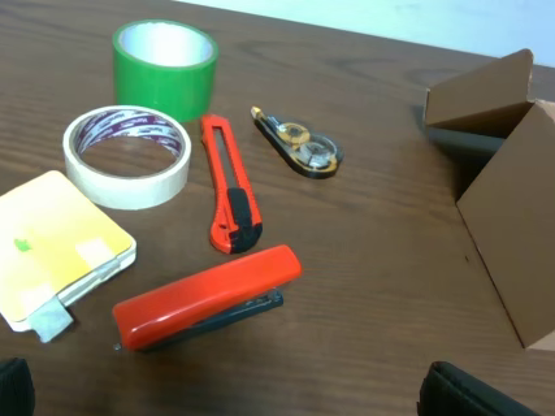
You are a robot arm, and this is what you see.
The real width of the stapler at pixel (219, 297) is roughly 3.2 centimetres.
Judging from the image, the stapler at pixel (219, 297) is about 10.9 centimetres long.
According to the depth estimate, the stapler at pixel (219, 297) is 23.5 centimetres from the camera.
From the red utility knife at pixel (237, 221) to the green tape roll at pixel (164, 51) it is 18.6 centimetres.
